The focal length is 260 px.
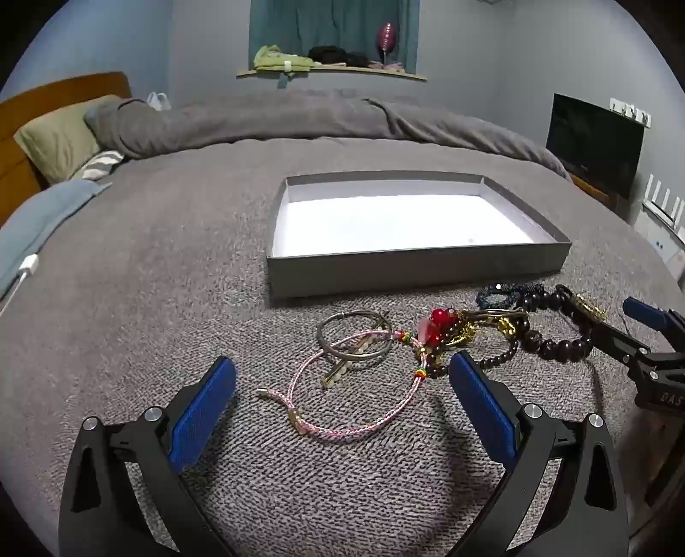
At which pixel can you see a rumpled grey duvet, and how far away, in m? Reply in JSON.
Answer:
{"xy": [274, 120], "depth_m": 0.645}

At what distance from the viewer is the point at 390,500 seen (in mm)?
81

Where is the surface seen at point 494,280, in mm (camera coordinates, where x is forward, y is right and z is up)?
(204, 132, 3)

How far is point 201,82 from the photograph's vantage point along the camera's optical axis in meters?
1.483

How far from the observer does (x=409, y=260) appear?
179 mm

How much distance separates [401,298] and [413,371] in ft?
0.208

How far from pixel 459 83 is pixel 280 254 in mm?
2648

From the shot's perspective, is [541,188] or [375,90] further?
[375,90]

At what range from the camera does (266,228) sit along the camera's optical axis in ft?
0.888

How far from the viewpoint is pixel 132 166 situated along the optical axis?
0.570 meters

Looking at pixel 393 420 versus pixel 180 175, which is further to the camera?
pixel 180 175

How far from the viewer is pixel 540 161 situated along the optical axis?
0.693m

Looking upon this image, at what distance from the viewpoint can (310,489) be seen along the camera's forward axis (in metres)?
0.084

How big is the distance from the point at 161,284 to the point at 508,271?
31.2cm

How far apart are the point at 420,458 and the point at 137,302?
23.8 cm

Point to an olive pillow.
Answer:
(59, 137)

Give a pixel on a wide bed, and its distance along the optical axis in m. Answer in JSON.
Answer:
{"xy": [171, 239], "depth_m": 0.257}

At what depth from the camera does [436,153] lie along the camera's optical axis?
0.574 metres

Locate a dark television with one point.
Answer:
(595,145)

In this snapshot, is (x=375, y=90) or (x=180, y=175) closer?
(x=180, y=175)

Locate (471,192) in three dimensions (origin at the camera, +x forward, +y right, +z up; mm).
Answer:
(348, 194, 137)
